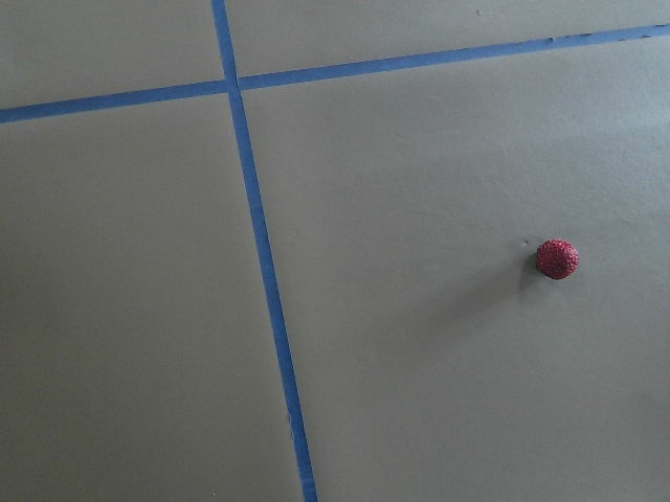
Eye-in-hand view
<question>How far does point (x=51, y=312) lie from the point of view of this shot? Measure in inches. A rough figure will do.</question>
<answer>About 13 inches</answer>
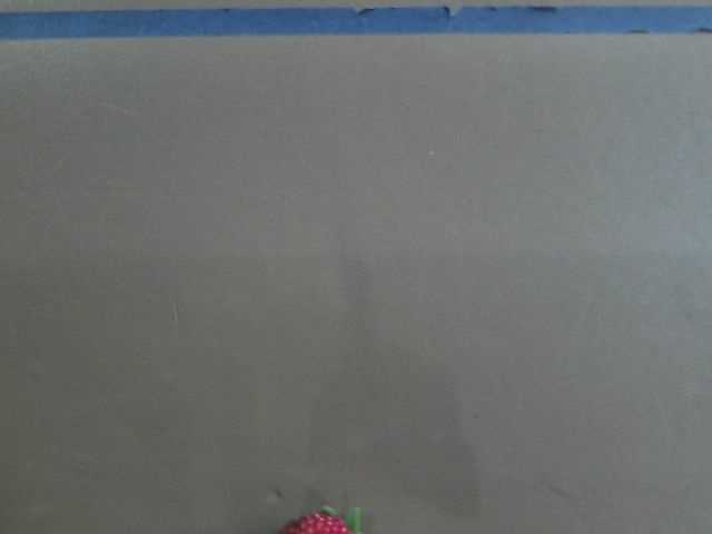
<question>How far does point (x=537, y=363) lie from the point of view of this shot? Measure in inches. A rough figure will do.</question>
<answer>About 7 inches</answer>
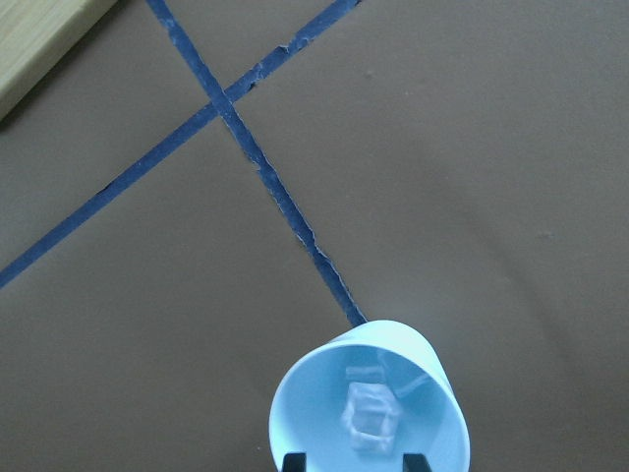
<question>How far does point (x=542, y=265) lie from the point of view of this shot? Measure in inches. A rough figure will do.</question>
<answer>About 9 inches</answer>
